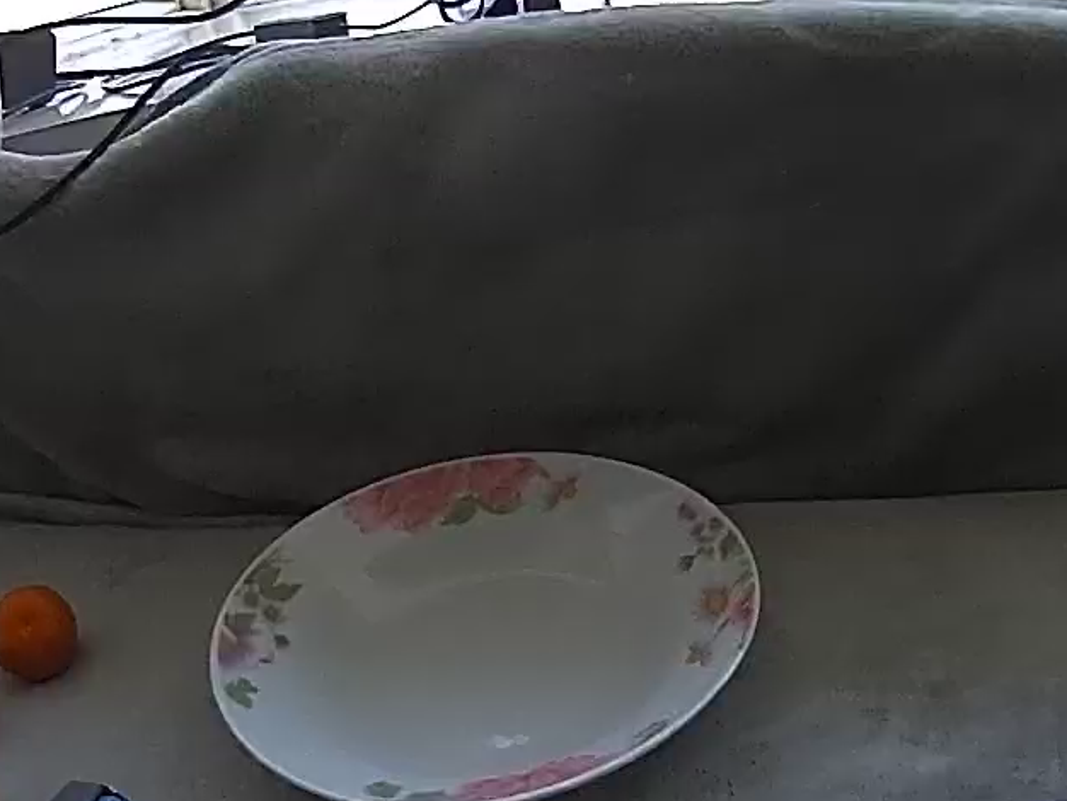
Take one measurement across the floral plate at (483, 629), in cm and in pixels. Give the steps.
Actual size ≈ 17.7 cm
Opposite edges: (215, 699), (754, 564)
Apparent size = √((754 - 215)² + (699 - 564)²) = 556 px
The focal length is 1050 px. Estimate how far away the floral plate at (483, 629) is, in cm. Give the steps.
Distance = focal length × actual size / apparent size = 1050 × 17.7 / 556 = 33.4 cm
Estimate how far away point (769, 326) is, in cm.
38.5
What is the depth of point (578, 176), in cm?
35.6
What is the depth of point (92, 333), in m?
0.406
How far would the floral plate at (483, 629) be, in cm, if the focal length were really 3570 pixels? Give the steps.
Distance = focal length × actual size / apparent size = 3570 × 17.7 / 556 = 113.6 cm
